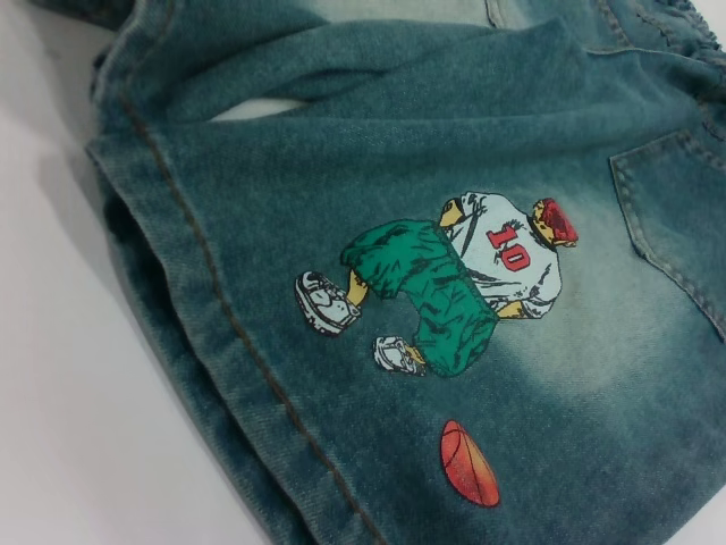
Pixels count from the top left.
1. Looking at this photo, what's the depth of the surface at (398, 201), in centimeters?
approximately 26.7 cm
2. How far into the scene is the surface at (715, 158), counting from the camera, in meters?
approximately 0.459 m
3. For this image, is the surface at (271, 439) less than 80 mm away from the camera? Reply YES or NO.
NO
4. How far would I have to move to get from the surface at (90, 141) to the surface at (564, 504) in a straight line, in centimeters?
approximately 19.6 cm
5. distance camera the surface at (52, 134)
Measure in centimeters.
approximately 20.0 cm
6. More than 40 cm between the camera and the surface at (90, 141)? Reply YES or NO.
NO
